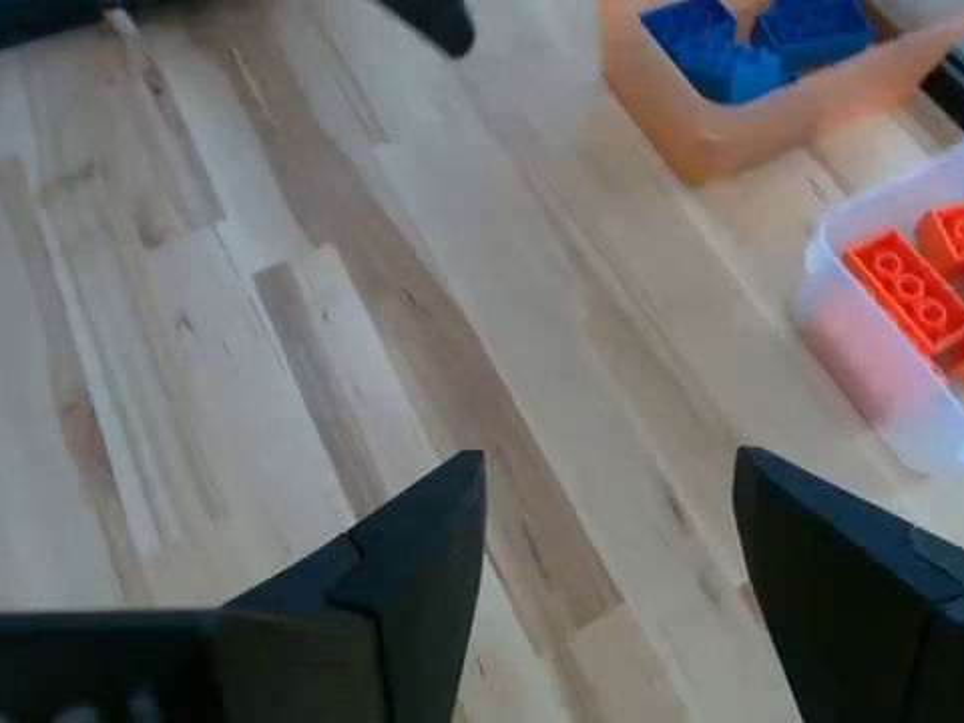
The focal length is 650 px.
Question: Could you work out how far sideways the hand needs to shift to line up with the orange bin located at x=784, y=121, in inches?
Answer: 4.2 in to the right

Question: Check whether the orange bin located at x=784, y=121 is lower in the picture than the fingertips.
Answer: no

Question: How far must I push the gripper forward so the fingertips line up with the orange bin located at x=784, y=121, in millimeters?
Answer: 267 mm

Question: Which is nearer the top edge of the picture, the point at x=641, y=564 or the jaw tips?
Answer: the jaw tips

